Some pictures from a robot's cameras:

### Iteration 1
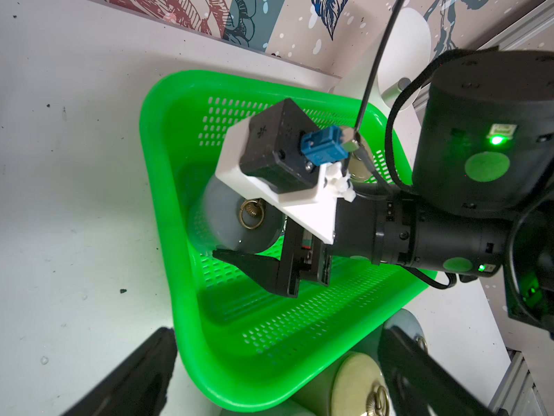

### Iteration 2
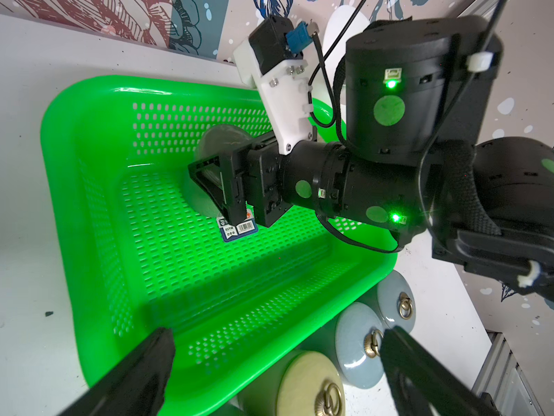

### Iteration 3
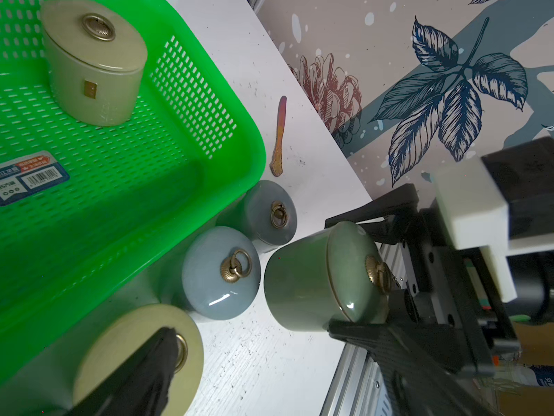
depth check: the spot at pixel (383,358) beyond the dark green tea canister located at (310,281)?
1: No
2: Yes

1

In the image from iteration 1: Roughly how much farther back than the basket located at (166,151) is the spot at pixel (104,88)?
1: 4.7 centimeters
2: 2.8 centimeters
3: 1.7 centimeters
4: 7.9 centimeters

4

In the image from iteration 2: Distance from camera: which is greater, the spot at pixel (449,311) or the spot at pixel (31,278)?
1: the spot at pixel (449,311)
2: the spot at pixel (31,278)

1

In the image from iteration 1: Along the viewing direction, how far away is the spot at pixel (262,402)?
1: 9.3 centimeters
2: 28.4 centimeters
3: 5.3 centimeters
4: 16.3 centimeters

4

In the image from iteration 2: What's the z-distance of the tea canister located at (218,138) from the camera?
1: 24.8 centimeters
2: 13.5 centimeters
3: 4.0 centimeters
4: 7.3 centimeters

1

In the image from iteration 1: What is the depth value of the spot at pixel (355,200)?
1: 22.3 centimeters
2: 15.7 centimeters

2

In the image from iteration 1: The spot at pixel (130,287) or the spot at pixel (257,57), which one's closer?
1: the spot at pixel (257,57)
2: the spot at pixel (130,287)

2

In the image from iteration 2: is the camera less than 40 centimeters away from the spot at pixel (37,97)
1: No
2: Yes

2

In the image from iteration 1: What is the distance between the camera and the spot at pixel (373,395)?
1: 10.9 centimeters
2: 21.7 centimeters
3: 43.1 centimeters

2

